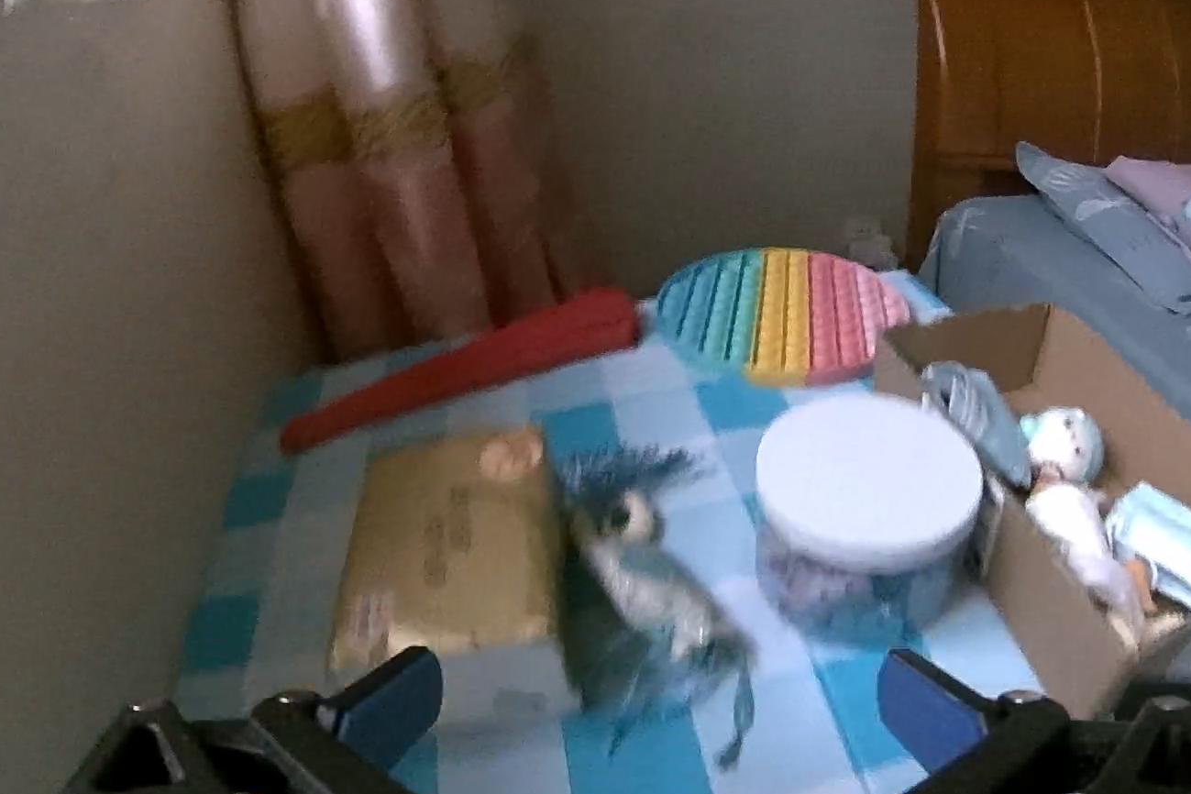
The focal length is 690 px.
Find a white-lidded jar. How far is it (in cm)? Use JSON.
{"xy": [868, 482], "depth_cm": 26.4}
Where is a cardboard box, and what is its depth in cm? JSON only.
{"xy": [1036, 354], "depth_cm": 38.6}
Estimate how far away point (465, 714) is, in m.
0.261
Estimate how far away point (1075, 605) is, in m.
0.223
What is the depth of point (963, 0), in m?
0.813
